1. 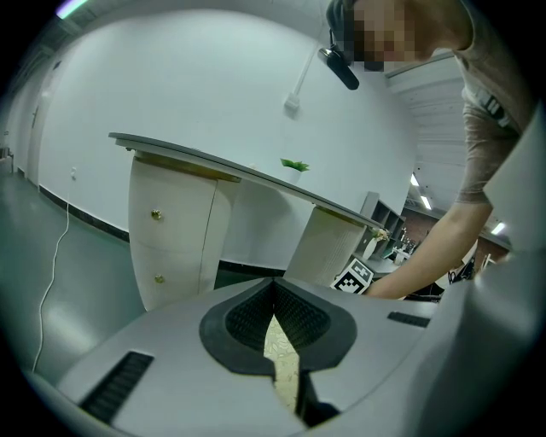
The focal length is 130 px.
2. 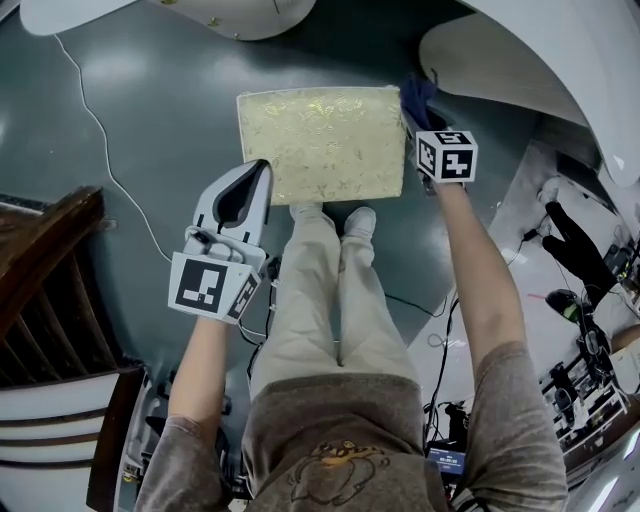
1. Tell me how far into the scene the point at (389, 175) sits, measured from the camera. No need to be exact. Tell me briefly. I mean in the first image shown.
It's about 1.15 meters away.
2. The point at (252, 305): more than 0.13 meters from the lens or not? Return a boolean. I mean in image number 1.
false
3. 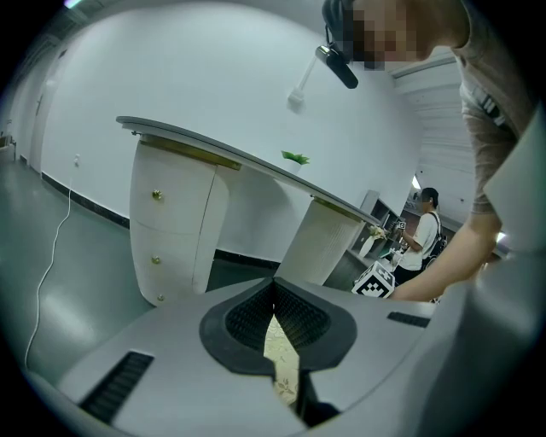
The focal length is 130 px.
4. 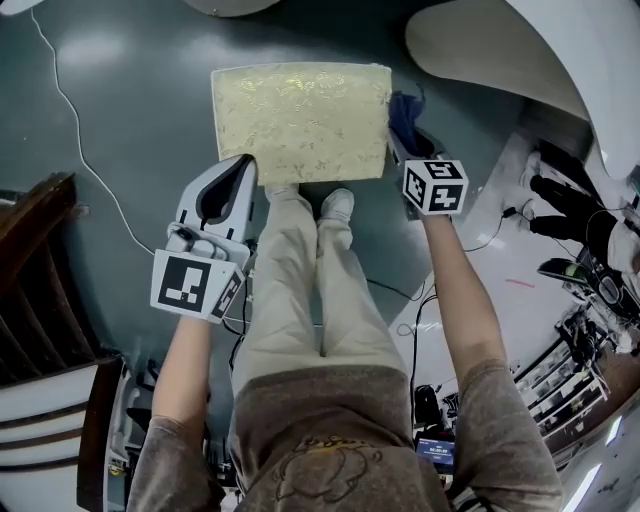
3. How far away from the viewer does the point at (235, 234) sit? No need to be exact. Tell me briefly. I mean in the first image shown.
It's 0.88 meters away.
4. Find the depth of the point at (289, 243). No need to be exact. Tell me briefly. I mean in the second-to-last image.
The camera is 1.07 meters from the point at (289, 243).
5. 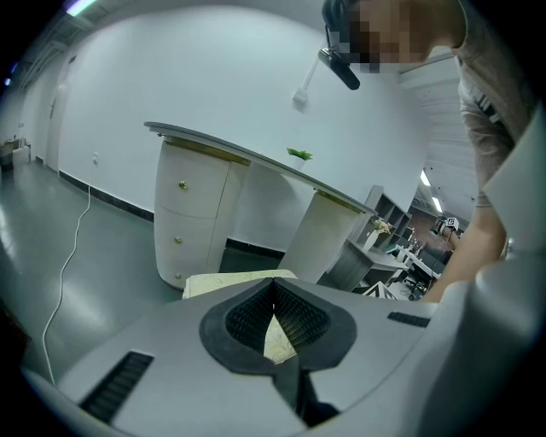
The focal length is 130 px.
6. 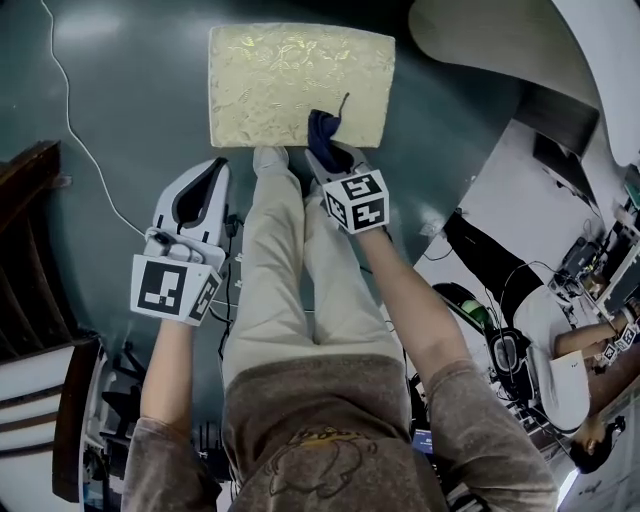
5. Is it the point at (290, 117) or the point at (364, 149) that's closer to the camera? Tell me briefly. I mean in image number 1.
Pretty sure it's the point at (290, 117).
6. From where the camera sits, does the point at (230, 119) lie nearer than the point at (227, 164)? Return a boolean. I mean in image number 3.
false
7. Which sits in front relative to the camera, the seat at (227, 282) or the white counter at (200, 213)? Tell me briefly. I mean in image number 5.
The seat is nearer.
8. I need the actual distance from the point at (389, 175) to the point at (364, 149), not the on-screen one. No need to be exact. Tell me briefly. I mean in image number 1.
Around 0.54 meters, point to point.
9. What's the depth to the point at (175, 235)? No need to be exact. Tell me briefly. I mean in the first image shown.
Depth: 0.30 meters.
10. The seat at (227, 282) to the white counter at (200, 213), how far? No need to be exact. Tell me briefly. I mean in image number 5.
approx 0.26 meters
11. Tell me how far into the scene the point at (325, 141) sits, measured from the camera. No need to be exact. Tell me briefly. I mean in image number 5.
About 0.88 meters.
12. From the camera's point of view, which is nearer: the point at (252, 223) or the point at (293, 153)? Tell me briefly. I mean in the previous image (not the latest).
I'd say the point at (293, 153).
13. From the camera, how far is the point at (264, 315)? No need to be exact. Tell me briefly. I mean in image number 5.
0.09 meters, roughly.
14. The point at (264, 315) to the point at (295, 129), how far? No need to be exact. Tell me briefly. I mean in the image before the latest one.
Somewhere around 1.03 meters.
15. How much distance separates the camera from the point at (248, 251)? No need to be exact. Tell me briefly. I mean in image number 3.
1.00 meters, roughly.
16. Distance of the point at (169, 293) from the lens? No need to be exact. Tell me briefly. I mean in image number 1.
Maybe 0.34 meters.
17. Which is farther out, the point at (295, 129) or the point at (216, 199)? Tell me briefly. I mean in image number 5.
The point at (295, 129) is further.
